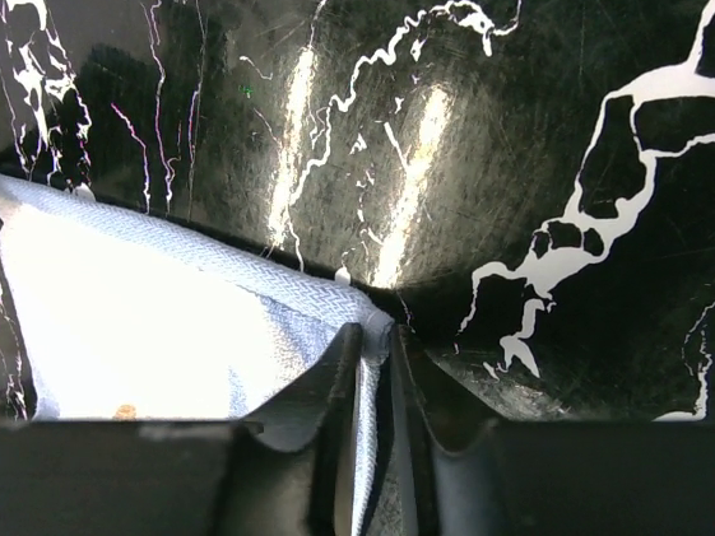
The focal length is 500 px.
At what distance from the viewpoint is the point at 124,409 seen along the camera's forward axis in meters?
0.258

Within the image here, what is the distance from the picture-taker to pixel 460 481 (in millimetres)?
48

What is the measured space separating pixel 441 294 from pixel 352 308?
2.9cm

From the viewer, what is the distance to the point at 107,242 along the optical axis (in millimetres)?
215

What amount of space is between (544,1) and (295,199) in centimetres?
8.7

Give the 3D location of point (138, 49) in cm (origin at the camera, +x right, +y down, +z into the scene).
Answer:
(-7.5, -7.5, 17.2)

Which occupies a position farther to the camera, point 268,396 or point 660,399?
point 268,396

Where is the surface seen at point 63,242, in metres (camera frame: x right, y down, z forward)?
(-0.136, -0.012, 0.236)

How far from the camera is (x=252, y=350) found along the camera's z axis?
186 millimetres

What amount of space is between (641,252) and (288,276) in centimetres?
10.2

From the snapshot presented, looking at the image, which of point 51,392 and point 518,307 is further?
point 51,392

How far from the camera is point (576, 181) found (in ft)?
0.361

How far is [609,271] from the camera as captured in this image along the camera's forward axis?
11.2cm

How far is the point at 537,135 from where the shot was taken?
112 millimetres

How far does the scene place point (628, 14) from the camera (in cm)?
9.5

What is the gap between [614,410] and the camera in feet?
0.403

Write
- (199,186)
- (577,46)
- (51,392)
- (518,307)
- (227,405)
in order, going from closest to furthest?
(577,46) → (518,307) → (199,186) → (227,405) → (51,392)

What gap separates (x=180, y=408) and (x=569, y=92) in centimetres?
20.2

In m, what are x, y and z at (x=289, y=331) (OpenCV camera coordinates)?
(-0.023, 0.022, 0.172)

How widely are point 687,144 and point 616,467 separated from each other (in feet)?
0.297

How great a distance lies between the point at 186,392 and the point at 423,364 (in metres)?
0.147

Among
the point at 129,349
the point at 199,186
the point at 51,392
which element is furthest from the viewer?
the point at 51,392

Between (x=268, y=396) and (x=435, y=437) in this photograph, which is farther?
(x=268, y=396)
